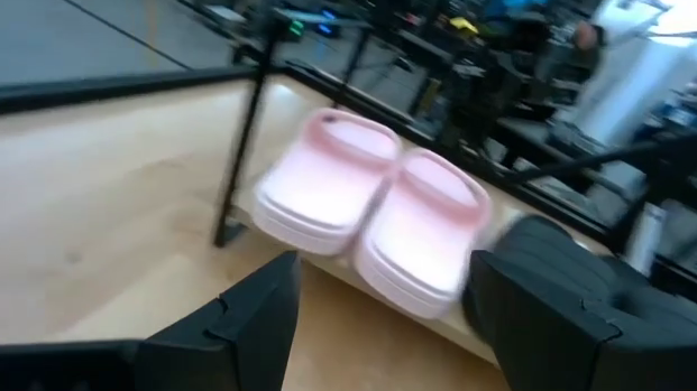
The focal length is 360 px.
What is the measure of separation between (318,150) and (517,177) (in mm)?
518

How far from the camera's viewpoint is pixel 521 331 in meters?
0.079

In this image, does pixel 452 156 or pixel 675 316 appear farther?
pixel 452 156

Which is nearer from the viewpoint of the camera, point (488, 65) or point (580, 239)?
point (488, 65)

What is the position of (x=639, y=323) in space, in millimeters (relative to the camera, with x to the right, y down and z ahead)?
(52, 23, 63)

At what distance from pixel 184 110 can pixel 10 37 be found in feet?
8.651

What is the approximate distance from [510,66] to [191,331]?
528 millimetres

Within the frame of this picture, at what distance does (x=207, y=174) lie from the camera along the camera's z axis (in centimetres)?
35.8

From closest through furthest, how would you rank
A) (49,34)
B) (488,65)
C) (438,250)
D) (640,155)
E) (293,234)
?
(293,234) → (438,250) → (488,65) → (640,155) → (49,34)

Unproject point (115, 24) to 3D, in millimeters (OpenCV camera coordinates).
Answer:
(-1936, -1423, 3020)

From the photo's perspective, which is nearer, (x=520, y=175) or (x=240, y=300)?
(x=240, y=300)

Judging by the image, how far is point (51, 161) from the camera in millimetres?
289

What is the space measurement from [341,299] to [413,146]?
0.481 meters

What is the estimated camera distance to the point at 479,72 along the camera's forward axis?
528mm

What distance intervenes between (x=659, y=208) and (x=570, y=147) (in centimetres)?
33.4

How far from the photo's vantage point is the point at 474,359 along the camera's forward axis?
0.302m

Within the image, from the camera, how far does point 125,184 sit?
30.3cm

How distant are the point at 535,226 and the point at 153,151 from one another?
0.359 m

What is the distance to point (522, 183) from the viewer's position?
71.1 centimetres

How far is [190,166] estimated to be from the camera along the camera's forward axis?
1.173ft

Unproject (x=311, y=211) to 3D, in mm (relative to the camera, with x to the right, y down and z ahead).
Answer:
(-25, 11, 244)

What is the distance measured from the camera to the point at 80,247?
0.784 feet

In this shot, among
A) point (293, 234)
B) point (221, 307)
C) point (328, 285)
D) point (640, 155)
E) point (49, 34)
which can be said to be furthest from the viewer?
point (49, 34)
